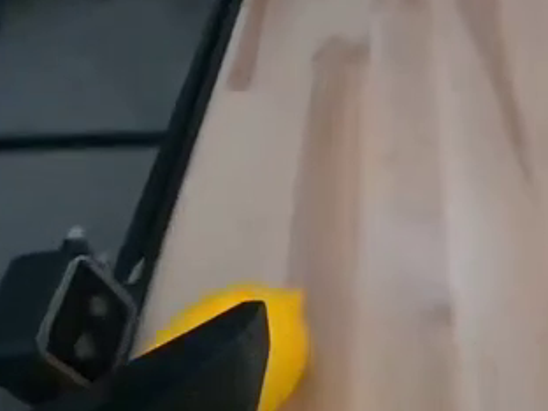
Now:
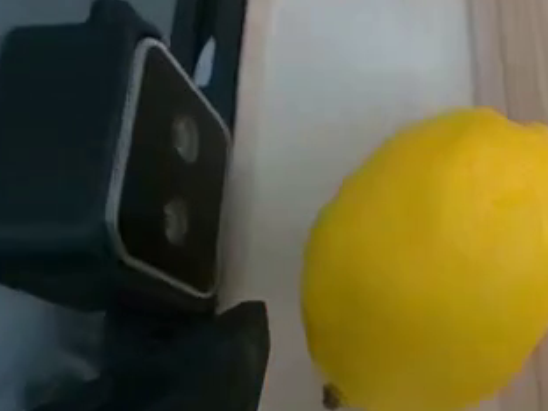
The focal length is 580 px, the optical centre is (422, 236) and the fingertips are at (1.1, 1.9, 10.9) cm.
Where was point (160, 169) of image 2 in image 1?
[79, 320]
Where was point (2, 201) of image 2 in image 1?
out of view
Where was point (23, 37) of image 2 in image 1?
[23, 259]
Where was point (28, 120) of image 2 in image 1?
[16, 295]
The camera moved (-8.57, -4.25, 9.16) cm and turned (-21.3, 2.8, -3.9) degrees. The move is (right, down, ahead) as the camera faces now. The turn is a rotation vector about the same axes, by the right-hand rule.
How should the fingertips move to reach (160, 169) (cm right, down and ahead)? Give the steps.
Match in image 1: (79, 320)
Lens distortion: small
With the camera's turn undone = (79, 320) rotated by (21.3, -2.8, 3.9) degrees = (33, 74)
Shift in x = 33 - 160 = -127 px
Pixels from centre = 33 - 422 = -389 px
Depth = (focal length · move right - pixels from centre · move ahead) / shift = (580 · (-8.57) - (-389) · 9.16) / (-127) = (-4970.6 - (-3563.24)) / (-127) = -1407.36 / (-127) = 11.1 cm
Right of the camera = (x - centre x) · depth / focal length = (160 - 422) · 11.1 / 580 = -5.0 cm
Down from the camera = (y - centre y) · depth / focal length = (169 - 236) · 11.1 / 580 = -1.3 cm
Offset = (right, down, depth) - fingertips = (-5.0, -1.3, 11.1) - (1.1, 1.9, 10.9) = (-6.1, -3.2, 0.2) cm
Is that point where the fingertips would close? no
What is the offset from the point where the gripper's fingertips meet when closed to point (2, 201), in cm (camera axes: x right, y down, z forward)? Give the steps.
Match in image 1: out of view, so can't triangulate
Depth ≈ 9.0 cm
Right of the camera = (x - centre x) · depth / focal length = (2 - 422) · 9.0 / 580 = -6.5 cm
Down from the camera = (y - centre y) · depth / focal length = (201 - 236) · 9.0 / 580 = -0.5 cm
Offset = (right, down, depth) - fingertips = (-6.5, -0.5, 9.0) - (1.1, 1.9, 10.9) = (-7.6, -2.4, -1.9) cm
Is that point where the fingertips would close? no
